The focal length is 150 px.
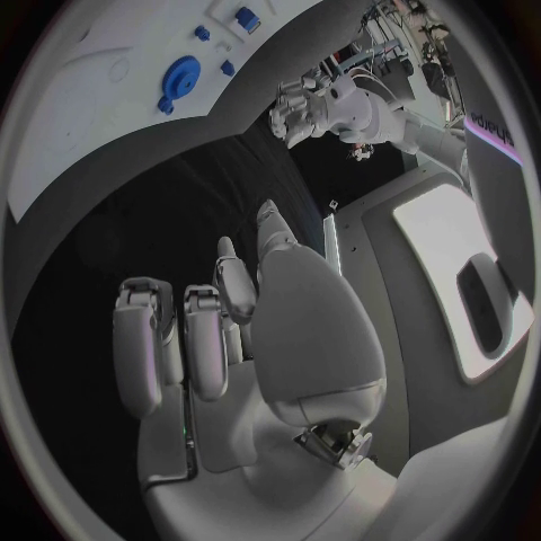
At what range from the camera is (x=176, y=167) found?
20.50 inches

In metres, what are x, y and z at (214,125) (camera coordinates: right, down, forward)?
(-0.152, -0.344, 0.359)

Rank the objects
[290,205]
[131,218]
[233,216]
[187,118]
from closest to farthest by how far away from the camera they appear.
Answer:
[187,118], [131,218], [233,216], [290,205]

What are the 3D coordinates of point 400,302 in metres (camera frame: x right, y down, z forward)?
(1.350, 0.261, 1.155)

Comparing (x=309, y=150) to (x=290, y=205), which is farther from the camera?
(x=309, y=150)

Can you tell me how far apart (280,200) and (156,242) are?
3.677 feet

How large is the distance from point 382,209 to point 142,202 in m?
2.918

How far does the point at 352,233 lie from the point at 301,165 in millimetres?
1354

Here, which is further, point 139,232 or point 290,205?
point 290,205

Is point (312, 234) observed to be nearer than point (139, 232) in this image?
No

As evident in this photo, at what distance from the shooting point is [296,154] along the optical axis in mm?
2432

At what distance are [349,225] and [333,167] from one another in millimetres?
963

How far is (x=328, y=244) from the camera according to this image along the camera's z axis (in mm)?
2464

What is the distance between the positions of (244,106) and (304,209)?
174.5 centimetres

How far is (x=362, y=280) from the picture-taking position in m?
1.620

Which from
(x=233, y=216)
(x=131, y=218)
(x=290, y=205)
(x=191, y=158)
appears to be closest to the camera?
(x=131, y=218)

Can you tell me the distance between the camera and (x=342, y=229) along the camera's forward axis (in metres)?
2.456

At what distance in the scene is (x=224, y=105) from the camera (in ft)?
0.988

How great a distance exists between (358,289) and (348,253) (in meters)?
0.603

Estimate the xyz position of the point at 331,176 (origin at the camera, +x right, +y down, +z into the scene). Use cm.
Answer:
(126.9, -144.7, 255.6)

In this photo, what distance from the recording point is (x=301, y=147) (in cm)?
233.2

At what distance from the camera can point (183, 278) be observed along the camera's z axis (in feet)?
1.573

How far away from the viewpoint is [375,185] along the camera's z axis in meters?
2.359
